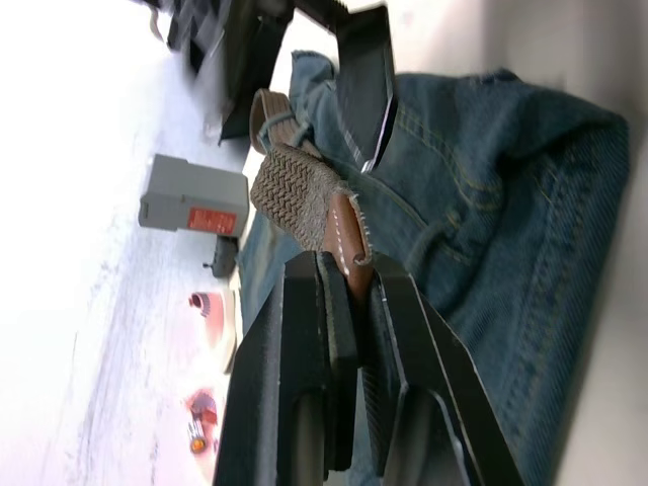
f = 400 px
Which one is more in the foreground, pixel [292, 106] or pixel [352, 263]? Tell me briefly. Pixel [352, 263] is closer.
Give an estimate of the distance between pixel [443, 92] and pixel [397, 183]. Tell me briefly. Around 0.059 m.
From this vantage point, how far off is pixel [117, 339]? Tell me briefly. 0.630 m or so.
